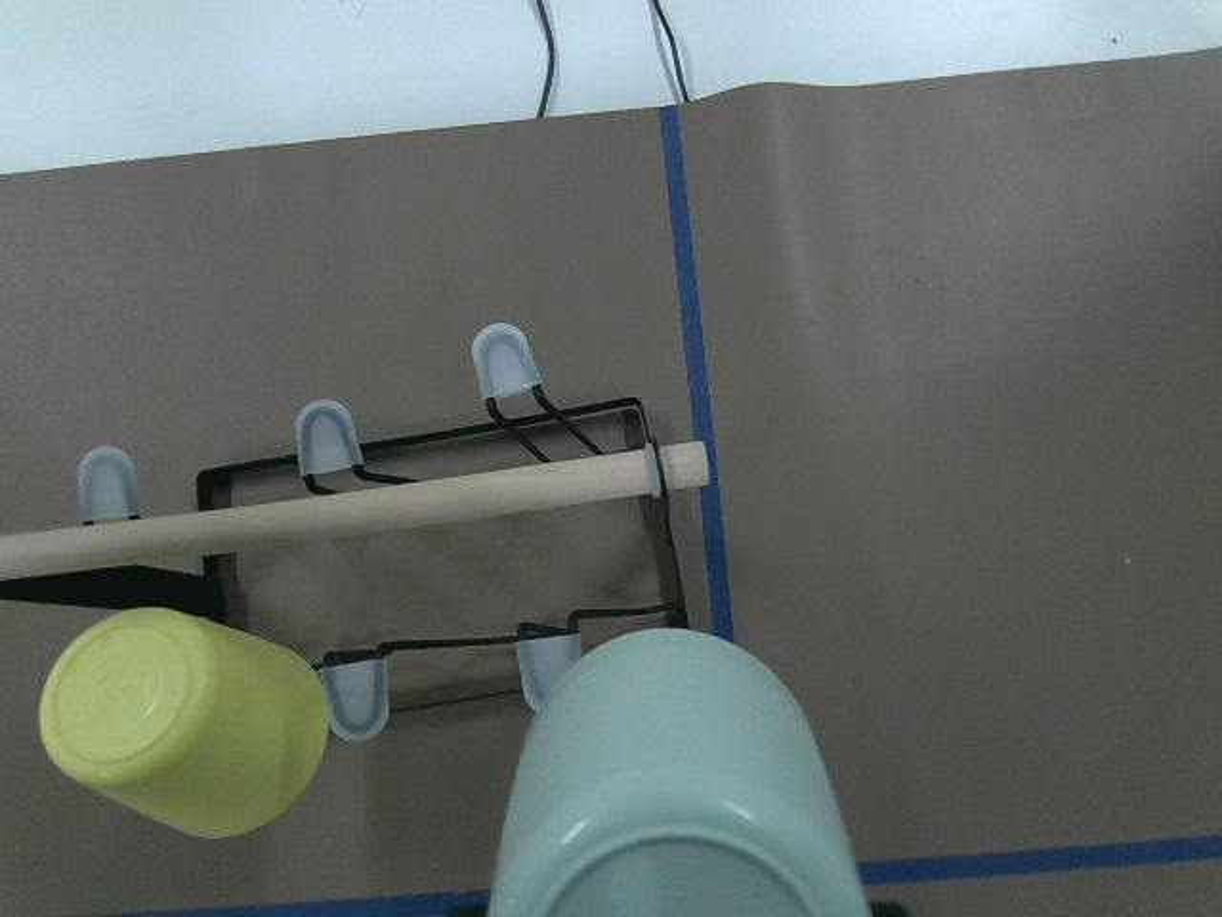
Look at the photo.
The yellow-green cup seen at (188, 717) measures 2.6 in across.
The vector from the yellow-green cup seen at (188, 717) to the wooden dowel seen at (617, 476) has a length of 6.0 in.
End to end, the yellow-green cup seen at (188, 717) spans about 4.0 in.
